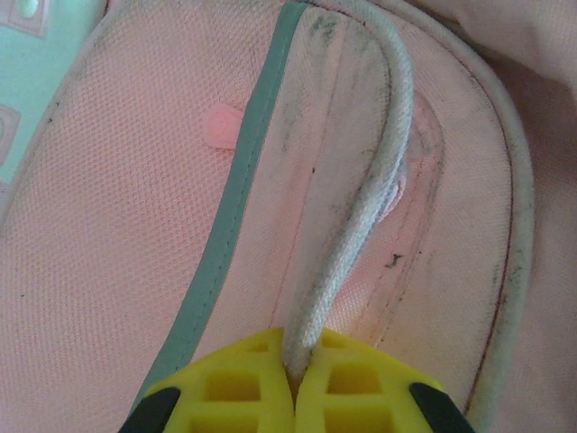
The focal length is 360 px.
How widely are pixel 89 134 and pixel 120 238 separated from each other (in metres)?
0.036

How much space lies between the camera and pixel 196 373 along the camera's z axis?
0.068 meters

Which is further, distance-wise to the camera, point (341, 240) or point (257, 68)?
point (257, 68)

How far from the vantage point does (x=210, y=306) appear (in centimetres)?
11.1

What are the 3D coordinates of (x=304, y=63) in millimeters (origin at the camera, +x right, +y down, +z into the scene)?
(5, -46, 107)

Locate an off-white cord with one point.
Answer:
(379, 207)

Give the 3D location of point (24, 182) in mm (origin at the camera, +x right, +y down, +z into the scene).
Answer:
(-88, -11, 116)

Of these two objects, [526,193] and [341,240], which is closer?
[341,240]

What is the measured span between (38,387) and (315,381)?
101mm

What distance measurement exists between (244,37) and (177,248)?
0.072m

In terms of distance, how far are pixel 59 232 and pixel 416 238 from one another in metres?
0.115

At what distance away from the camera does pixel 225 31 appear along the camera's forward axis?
11.6 cm

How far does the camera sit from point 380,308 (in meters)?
0.107

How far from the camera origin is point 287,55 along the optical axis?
110mm

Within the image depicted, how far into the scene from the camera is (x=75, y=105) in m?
0.116

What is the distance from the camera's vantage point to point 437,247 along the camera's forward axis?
0.108 m

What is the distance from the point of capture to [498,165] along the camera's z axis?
4.24 inches

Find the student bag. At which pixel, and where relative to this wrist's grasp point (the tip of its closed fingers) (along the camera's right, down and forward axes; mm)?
[136, 226], offset (-51, -31, 22)
